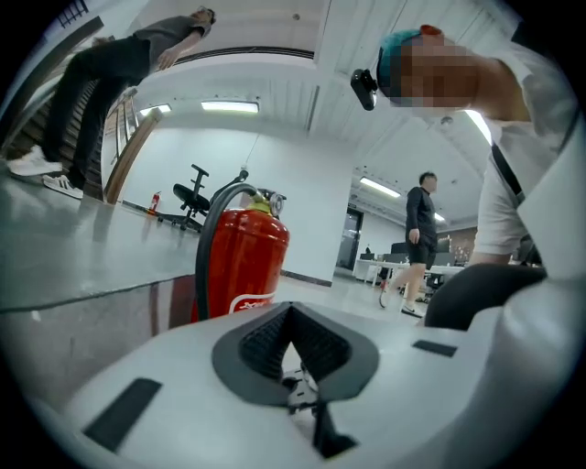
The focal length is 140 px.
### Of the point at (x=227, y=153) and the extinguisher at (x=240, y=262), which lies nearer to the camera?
the extinguisher at (x=240, y=262)

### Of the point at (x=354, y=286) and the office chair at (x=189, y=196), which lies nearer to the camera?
the office chair at (x=189, y=196)

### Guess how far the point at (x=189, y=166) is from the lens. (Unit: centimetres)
approx. 214.3 cm

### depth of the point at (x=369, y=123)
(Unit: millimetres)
approx. 1856 mm

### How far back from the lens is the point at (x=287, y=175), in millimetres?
approx. 2256 mm

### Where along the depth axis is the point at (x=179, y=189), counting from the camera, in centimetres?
approx. 127.0 cm

